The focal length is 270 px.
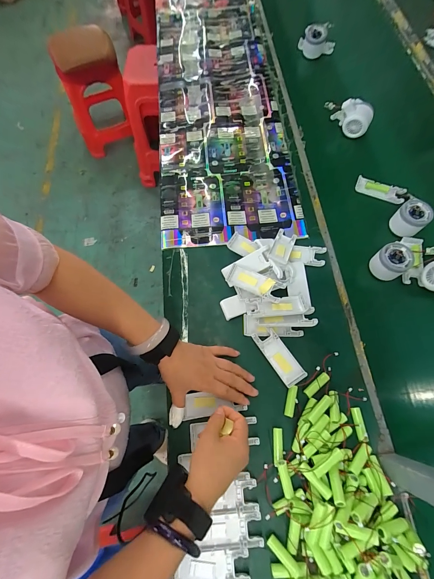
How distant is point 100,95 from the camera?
179.1 centimetres

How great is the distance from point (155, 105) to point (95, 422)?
1380 millimetres

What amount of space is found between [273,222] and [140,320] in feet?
1.192

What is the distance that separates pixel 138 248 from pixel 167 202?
34.34 inches

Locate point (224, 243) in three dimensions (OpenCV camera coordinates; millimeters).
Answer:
(16, -99, 566)

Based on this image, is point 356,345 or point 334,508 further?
point 356,345

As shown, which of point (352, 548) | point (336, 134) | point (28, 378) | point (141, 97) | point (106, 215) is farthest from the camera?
point (106, 215)

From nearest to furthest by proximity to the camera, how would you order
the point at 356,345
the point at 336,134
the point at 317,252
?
the point at 356,345
the point at 317,252
the point at 336,134

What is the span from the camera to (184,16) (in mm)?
987

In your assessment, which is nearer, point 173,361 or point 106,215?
point 173,361

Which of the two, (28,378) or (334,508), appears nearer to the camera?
(28,378)

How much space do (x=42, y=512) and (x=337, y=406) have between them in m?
0.392

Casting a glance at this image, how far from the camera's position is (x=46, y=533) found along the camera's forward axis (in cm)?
18.0

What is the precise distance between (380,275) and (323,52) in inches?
29.31

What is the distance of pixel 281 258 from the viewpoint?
505mm

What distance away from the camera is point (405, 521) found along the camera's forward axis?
0.369 meters

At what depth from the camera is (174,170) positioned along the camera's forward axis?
650 millimetres

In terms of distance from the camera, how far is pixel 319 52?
0.801 m

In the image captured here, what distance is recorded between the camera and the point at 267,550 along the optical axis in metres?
0.375

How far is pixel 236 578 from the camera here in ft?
1.184

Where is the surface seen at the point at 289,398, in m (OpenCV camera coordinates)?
(0.120, 0.179, 0.440)

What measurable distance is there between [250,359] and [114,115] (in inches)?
86.54

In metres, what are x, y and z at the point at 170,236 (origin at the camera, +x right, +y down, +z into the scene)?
(-0.100, -0.114, 0.575)
